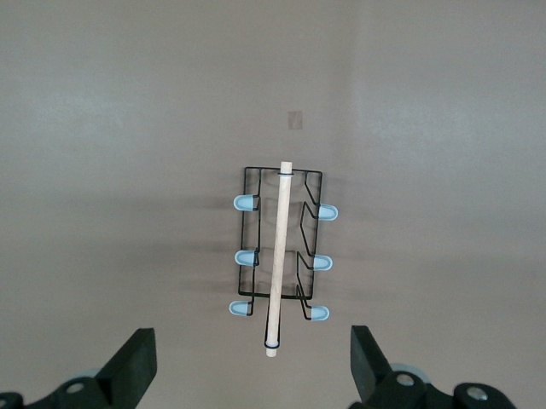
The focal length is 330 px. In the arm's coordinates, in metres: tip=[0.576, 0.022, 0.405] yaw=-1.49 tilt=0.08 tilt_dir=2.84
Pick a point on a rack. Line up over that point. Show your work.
Rack: pixel (280, 256)
Going straight down, the gripper lands at: (276, 206)
Gap right in the picture ≈ 0.008 m
Gap up in the picture ≈ -0.036 m
Picture right, in the arm's axes = (cos(yaw), sin(yaw)) = (cos(-1.49), sin(-1.49)) = (0.081, -0.997)
Picture up, in the arm's axes = (-sin(yaw), cos(yaw)) = (0.997, 0.081)
Move = gap right * picture right + gap up * picture up = 0.008 * (0.081, -0.997) + (-0.036) * (0.997, 0.081) = (-0.035, -0.011) m
New position = tip + move = (0.576, 0.022) + (-0.035, -0.011) = (0.541, 0.011) m
Distance to move = sqrt((-0.035)^2 + (-0.011)^2) = 0.037 m
Already lined up (within 0.02 m)? 0.037 >= 0.02, so no
